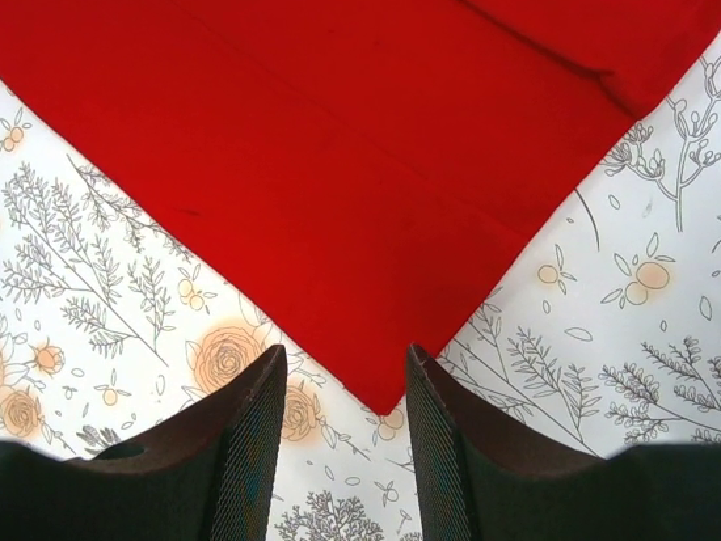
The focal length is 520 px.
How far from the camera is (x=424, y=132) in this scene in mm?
245

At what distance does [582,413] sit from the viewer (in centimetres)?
22.5

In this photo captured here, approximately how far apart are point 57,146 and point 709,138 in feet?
1.102

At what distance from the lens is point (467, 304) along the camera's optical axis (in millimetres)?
236

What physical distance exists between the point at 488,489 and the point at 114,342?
10.70 inches

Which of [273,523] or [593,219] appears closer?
[593,219]

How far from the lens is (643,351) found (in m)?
0.221

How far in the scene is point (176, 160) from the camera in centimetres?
27.5

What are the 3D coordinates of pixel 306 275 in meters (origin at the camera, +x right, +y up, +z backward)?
(-0.027, -0.003, -0.254)

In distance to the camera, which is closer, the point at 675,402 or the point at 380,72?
the point at 675,402

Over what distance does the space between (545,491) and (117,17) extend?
1.088 feet

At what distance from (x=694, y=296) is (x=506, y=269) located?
0.077 metres

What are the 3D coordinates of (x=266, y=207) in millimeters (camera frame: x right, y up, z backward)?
(-47, 32, -261)

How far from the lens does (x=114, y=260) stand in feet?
0.937

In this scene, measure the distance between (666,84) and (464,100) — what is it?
8.2 centimetres

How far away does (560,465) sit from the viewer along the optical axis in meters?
0.066

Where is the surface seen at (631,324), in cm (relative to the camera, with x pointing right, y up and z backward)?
(11.7, -2.3, -22.2)

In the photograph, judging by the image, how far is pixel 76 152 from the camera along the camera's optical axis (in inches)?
11.66

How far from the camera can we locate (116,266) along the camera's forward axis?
0.285 metres

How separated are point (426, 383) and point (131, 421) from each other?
0.743 ft

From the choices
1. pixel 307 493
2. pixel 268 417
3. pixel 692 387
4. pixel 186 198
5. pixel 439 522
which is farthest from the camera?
pixel 186 198

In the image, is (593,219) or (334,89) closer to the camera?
(593,219)

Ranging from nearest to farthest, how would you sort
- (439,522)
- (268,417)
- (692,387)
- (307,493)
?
(439,522) → (268,417) → (692,387) → (307,493)
